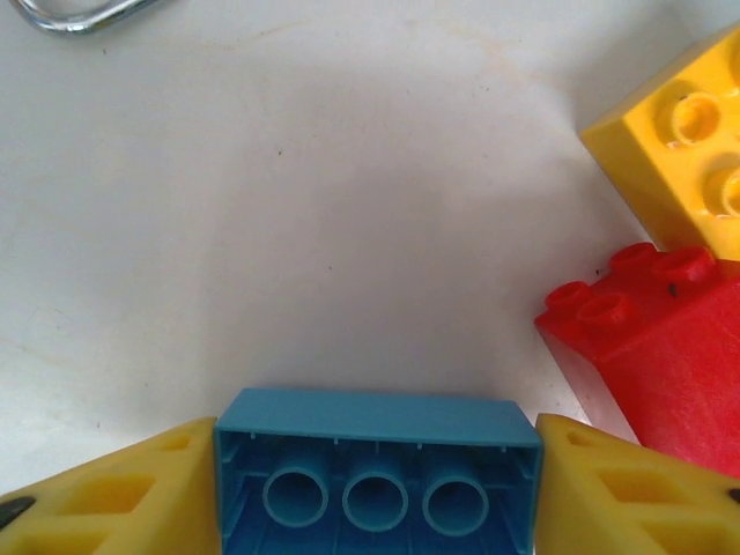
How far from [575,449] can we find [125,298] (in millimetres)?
101

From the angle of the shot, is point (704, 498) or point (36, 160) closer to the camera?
point (704, 498)

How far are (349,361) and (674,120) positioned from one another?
0.08 meters

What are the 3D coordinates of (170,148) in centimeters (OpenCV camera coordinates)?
(-4.5, -2.9, 10.2)

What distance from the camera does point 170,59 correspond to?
0.10 meters

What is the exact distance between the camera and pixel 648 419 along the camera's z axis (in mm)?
76

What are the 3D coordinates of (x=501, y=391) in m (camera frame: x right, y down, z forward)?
(0.031, 0.027, 0.109)

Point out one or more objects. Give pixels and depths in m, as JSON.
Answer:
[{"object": "red brick", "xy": [665, 364], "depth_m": 0.075}, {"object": "white table", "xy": [324, 208], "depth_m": 0.103}, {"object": "yellow brick", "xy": [682, 139], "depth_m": 0.079}, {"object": "light blue brick", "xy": [377, 474], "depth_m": 0.084}]

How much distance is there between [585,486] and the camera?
0.07m

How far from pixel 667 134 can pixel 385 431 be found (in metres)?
0.07

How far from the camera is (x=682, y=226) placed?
8.8 cm

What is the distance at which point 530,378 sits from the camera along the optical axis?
0.354 feet

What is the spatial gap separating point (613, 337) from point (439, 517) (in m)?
0.05

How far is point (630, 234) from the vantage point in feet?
0.34

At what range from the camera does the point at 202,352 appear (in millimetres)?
109

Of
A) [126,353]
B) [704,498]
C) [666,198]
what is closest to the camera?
[704,498]

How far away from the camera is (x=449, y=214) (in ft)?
0.34

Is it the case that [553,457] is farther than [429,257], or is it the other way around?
[429,257]
